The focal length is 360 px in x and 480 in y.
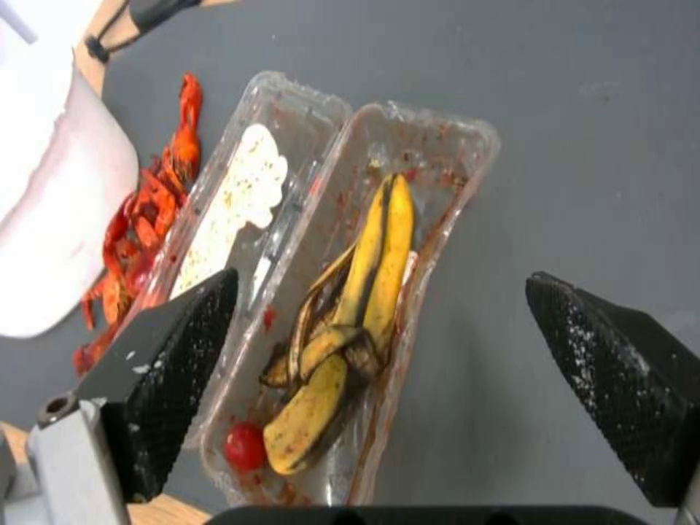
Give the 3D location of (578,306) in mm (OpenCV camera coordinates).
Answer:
(62, 8, 95)

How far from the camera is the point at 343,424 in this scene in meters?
0.192

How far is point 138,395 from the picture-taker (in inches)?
2.81

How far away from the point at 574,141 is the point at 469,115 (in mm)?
65

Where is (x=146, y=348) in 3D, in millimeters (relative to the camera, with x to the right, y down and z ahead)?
(-46, 14, 80)

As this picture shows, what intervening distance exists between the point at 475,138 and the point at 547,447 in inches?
4.95

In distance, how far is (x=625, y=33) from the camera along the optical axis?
222mm

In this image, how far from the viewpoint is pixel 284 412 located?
0.640 feet

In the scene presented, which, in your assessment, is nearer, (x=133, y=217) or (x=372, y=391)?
(x=372, y=391)

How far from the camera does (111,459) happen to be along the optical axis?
0.233 feet

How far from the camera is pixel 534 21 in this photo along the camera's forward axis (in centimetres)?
25.2

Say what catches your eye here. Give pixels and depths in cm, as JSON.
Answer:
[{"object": "blackened banana peel", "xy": [350, 321], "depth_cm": 19.5}]

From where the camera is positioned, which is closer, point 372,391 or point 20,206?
point 372,391

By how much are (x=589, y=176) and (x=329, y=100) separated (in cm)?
17.3

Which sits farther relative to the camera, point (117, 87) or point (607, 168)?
point (117, 87)

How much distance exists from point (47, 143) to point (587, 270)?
1.219 feet

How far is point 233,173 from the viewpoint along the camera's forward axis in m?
0.257

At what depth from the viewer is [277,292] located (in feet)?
0.693
